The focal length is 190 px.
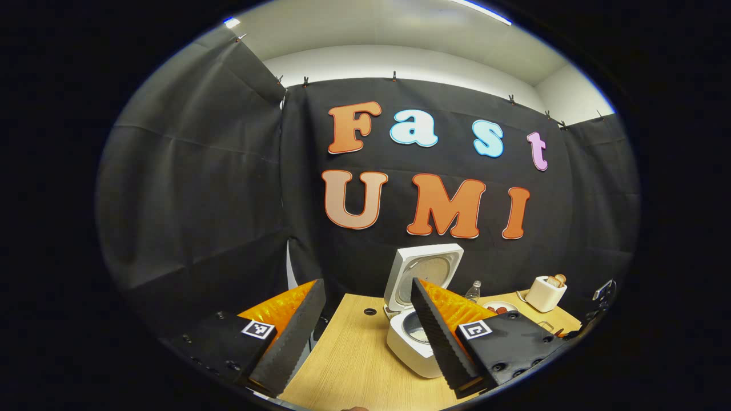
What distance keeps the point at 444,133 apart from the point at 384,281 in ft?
2.98

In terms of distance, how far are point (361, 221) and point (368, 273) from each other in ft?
1.05

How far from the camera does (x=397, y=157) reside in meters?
0.82

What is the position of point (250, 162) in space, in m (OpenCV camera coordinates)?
(-0.514, -0.231, 0.673)

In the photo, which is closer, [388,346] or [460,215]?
[388,346]

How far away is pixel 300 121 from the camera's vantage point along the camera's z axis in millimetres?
910

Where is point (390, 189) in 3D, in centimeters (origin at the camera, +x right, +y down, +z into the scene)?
(11.0, -9.6, 83.3)

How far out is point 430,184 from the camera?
79.0 centimetres

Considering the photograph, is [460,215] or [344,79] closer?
[460,215]

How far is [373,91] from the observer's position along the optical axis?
2.681 feet

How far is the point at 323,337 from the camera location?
0.48 meters

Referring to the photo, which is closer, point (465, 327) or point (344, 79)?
point (465, 327)

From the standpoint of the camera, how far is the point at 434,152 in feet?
2.57

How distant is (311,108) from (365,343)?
1.30m

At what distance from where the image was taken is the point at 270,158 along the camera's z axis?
2.730 ft

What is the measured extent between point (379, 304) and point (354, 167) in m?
0.76

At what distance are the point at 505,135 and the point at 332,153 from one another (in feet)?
3.12

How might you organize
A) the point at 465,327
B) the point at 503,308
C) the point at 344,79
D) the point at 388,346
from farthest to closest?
1. the point at 344,79
2. the point at 503,308
3. the point at 388,346
4. the point at 465,327

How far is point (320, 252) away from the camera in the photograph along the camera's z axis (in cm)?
98.3

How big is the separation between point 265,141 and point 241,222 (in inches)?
19.33

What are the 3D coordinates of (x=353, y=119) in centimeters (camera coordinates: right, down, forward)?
(-6.9, -52.2, 84.5)

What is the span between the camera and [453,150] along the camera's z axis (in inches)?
30.10

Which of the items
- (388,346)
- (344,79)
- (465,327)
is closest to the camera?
(465,327)
